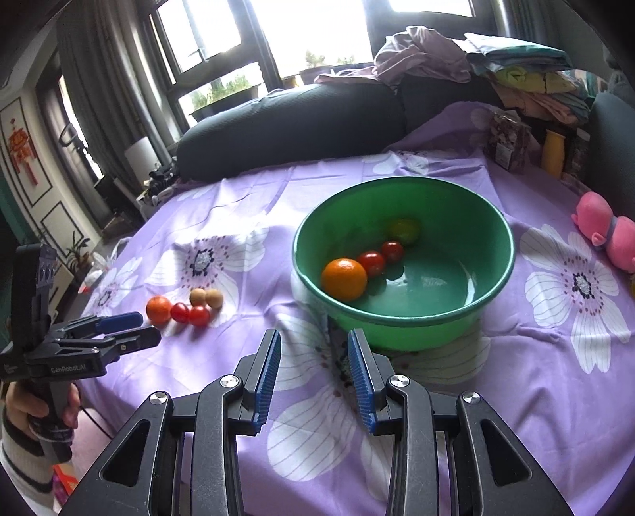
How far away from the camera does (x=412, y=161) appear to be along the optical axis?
0.428 m

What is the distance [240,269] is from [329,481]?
27.2cm

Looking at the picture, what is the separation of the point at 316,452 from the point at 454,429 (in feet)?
0.417

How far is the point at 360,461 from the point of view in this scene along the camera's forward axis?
0.436 feet

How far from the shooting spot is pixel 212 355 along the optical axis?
23.9cm

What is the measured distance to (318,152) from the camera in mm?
588

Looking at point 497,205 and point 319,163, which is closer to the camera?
point 497,205

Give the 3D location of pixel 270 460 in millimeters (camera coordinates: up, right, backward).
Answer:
(-132, -33, -133)

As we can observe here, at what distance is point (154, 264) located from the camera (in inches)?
16.20

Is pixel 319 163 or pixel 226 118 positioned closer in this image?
pixel 319 163

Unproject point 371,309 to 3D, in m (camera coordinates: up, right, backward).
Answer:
(-0.036, 0.055, -0.239)

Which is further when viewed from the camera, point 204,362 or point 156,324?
point 156,324

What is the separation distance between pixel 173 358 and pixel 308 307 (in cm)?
18.5

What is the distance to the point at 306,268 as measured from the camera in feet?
0.726

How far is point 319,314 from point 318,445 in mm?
116

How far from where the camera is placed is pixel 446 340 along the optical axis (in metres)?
0.170

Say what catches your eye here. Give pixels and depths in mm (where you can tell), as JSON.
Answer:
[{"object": "pink plush toy", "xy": [608, 234]}, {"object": "yellow bottle", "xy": [552, 153]}, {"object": "green bowl", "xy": [396, 319], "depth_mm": 139}, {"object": "yellow-green fruit", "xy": [404, 231], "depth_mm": 275}]

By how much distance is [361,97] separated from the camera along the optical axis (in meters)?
0.497
